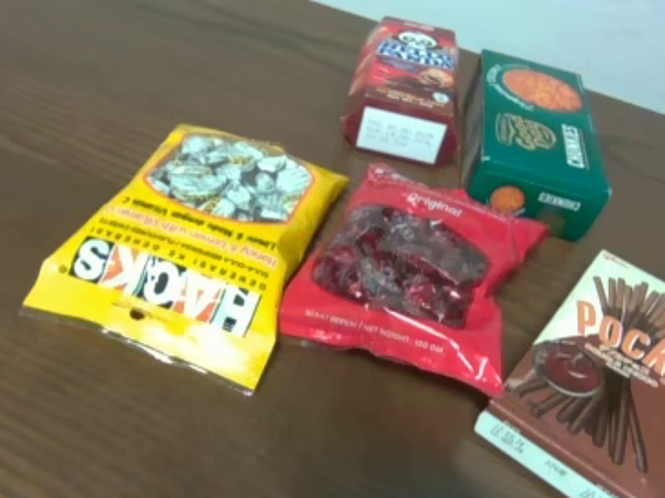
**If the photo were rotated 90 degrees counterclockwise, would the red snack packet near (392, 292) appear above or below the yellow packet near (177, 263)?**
above

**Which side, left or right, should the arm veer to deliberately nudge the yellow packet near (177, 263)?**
left

